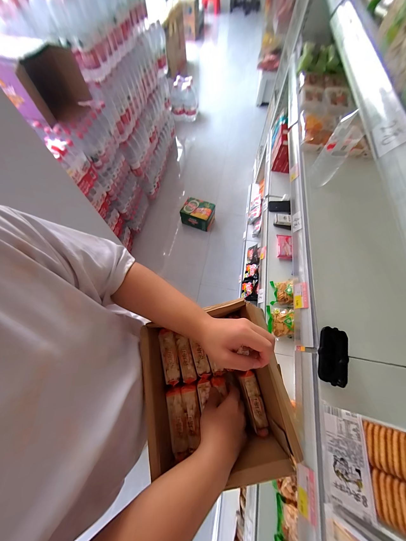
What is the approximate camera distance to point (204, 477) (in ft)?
0.854

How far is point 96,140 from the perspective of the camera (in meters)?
1.074

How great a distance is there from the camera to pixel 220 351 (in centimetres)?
29.1

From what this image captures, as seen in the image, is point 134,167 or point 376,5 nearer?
point 376,5

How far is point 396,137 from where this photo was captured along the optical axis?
25.7cm

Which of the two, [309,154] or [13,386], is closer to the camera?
[13,386]

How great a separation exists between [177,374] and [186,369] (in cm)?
2.5

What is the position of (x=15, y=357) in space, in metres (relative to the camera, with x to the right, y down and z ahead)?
(-0.179, 0.083, 0.174)

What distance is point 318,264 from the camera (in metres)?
0.738

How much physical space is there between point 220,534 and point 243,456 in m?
1.096

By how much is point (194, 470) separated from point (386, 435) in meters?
0.304

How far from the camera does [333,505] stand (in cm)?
29.9

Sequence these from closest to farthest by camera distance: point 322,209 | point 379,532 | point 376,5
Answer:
point 379,532 < point 376,5 < point 322,209

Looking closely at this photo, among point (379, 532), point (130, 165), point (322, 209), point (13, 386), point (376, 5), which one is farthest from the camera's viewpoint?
point (130, 165)

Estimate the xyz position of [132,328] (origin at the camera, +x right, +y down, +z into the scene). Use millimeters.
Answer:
(-163, 133, 421)

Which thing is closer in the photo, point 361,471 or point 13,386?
point 13,386

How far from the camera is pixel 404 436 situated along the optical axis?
273 mm

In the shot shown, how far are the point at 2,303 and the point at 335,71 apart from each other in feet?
4.366

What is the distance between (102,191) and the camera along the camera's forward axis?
3.911 ft

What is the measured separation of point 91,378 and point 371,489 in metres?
0.450

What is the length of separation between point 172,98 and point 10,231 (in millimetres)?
2755

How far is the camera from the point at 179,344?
1.455 ft

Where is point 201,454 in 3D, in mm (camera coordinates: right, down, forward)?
(-3, 287, 283)
